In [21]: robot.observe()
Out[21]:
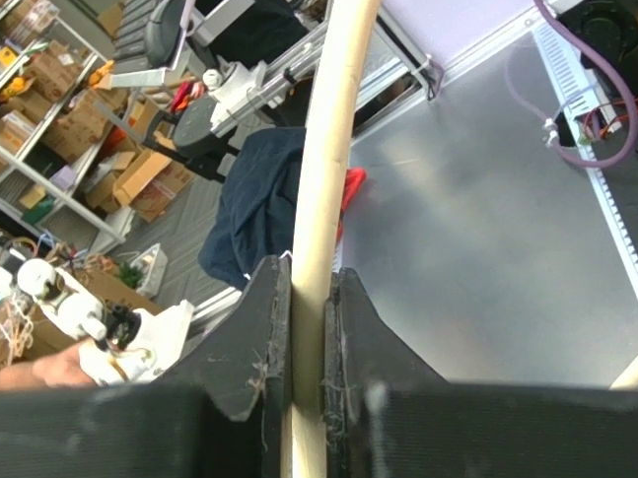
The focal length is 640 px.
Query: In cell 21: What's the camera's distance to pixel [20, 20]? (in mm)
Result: around 4512 mm
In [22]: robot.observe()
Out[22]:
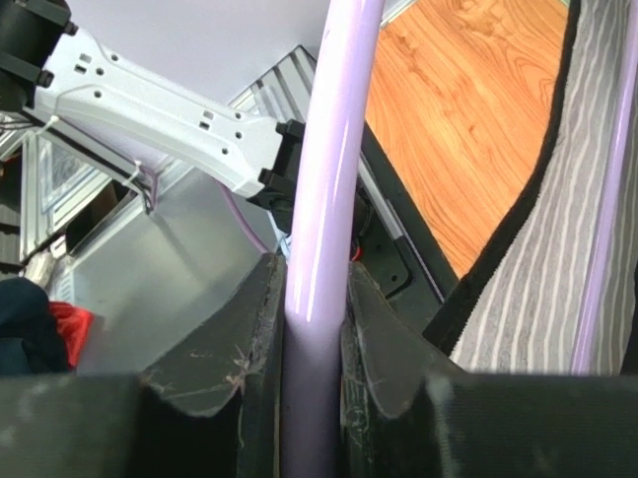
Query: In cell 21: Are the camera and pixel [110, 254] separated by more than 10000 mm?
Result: no
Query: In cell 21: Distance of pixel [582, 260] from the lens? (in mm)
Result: around 595 mm
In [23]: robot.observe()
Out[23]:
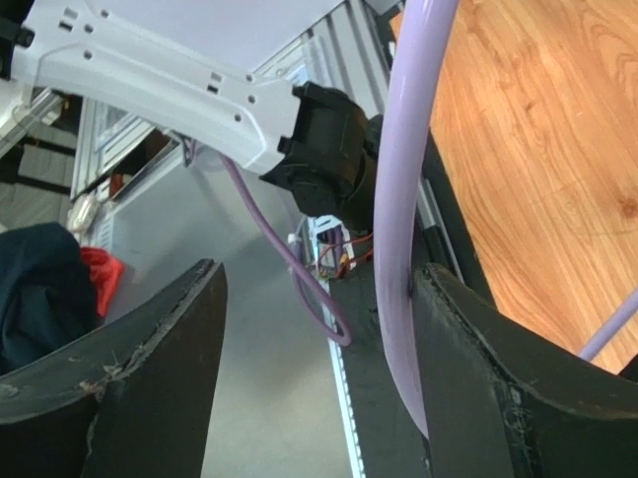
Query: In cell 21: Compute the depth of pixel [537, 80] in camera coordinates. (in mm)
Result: around 815 mm
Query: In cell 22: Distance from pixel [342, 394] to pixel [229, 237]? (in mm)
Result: around 683 mm
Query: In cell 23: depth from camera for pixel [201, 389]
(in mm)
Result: around 128 mm
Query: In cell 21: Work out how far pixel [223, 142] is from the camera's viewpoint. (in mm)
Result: around 1926 mm
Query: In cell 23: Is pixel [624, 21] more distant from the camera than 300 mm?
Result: yes
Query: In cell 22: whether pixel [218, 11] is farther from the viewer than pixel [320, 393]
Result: yes
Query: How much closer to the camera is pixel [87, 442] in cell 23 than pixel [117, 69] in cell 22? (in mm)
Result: 416 mm
